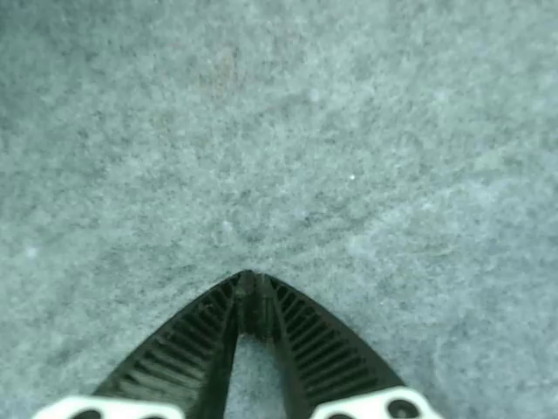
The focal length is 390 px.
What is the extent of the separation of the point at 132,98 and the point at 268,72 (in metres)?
0.043

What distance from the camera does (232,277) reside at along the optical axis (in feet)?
0.375

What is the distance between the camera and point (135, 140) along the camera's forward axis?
0.122 meters

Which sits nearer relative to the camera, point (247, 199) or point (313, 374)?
point (313, 374)

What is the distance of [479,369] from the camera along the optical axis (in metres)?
0.112

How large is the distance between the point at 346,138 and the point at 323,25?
0.111ft

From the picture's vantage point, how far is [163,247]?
12.2 centimetres

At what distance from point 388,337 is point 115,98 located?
110 millimetres

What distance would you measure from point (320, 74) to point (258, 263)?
5.9cm

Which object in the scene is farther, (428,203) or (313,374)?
(428,203)

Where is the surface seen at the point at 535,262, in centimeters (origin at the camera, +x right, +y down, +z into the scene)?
(6.9, 1.5, 11.0)

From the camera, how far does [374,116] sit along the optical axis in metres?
0.115

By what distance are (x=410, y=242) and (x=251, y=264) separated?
0.047 metres

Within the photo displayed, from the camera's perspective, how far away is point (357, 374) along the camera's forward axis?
0.276ft

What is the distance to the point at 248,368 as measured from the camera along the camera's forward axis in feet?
0.394

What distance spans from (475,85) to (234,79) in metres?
0.070

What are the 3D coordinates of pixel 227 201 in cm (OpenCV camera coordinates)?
(-1.9, -0.3, 11.9)

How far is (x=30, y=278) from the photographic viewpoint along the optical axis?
5.02 inches

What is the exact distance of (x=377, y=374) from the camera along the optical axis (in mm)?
83

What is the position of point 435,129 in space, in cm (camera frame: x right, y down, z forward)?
(4.2, -2.3, 11.3)

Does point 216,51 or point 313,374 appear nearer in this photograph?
point 313,374
